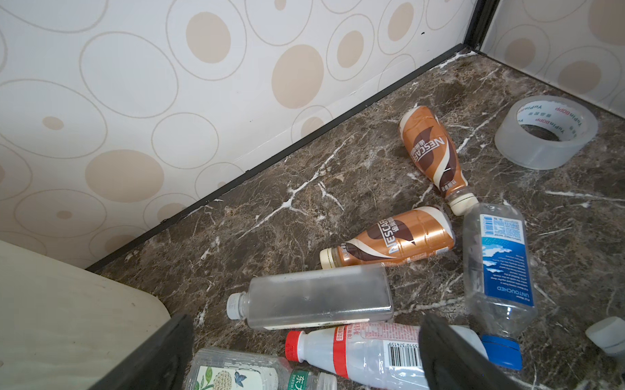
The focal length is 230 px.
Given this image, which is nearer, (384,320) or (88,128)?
(384,320)

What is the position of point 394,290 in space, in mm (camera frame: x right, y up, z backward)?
(107, -118, -305)

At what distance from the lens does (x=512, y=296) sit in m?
0.232

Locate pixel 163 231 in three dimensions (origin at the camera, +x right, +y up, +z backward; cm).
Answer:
(-28.3, -6.4, -42.4)

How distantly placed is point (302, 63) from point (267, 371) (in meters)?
0.423

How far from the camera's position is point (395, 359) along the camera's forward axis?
0.225m

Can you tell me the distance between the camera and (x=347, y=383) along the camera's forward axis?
0.266 metres

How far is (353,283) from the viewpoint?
0.267 metres

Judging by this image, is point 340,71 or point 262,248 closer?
point 262,248

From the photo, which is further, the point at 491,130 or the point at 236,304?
the point at 491,130

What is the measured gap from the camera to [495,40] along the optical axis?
0.525 m

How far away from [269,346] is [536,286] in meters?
0.337

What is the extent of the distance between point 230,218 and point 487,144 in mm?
452

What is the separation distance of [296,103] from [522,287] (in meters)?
0.411

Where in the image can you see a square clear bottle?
(318, 296)

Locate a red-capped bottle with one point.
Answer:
(364, 353)

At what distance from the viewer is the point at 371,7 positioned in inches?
15.56

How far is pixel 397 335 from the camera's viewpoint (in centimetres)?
23.8

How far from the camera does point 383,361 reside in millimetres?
227
